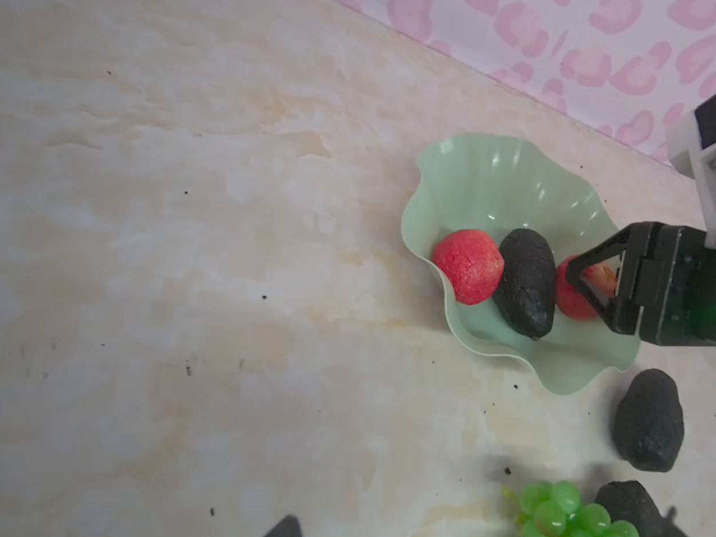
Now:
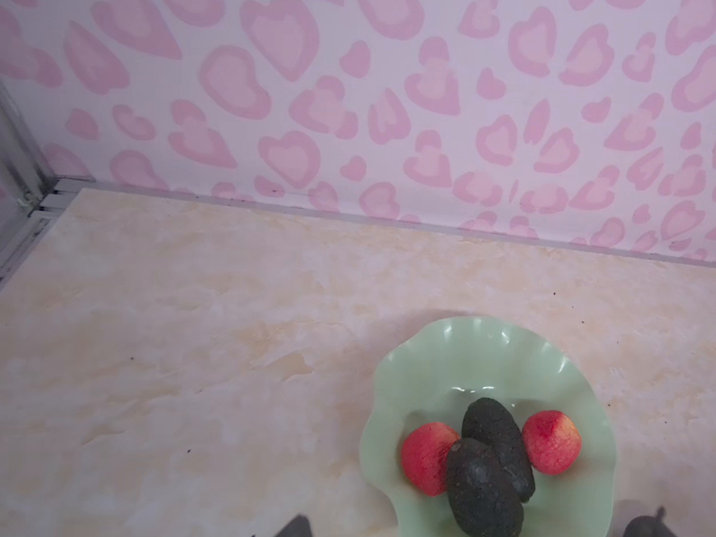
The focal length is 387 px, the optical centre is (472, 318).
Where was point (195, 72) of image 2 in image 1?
out of view
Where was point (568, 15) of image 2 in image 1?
out of view
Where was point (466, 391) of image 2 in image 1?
[498, 223]
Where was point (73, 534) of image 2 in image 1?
[40, 238]
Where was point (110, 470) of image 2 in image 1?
[85, 184]
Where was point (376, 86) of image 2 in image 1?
out of view
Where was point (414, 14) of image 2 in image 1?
out of view
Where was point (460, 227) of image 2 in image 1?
[491, 75]
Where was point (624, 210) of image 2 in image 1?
[659, 105]
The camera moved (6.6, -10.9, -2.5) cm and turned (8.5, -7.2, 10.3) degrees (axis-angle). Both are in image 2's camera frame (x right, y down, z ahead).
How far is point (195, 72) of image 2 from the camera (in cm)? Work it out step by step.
In image 1: out of view, so can't triangulate
Depth by eye ≈ 41.9 cm
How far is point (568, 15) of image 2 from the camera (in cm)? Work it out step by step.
In image 1: out of view, so can't triangulate
Depth by eye ≈ 42.4 cm
